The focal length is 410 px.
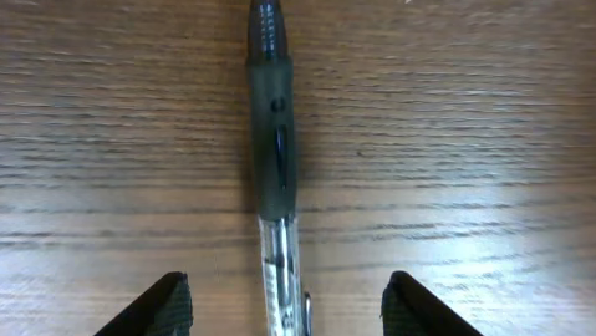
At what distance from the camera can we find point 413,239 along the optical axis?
0.124 m

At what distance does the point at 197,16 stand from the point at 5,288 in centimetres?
9.6

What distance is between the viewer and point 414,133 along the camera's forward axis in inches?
4.33

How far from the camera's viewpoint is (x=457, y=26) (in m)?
0.099

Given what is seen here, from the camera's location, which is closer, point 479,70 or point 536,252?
point 479,70

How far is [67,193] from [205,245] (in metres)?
0.040

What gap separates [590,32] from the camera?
0.103 meters

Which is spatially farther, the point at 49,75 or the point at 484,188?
the point at 484,188

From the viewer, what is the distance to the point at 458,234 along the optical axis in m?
0.125

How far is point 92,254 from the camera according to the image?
0.115m

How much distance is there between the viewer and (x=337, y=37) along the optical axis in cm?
9.8

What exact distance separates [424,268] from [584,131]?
61 mm

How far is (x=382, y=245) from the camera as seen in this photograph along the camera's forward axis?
0.407 ft

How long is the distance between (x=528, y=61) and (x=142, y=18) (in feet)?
0.320

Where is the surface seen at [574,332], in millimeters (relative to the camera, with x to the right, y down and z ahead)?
(100, 59, 148)

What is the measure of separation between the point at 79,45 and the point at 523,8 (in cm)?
10.8

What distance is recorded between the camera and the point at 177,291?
8.5 cm

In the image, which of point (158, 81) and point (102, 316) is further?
point (102, 316)

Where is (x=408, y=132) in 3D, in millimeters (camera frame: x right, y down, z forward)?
(30, -10, 110)

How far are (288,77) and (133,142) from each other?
4.3 cm

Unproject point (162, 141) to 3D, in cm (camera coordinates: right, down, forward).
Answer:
(-3.5, -0.7, 10.4)
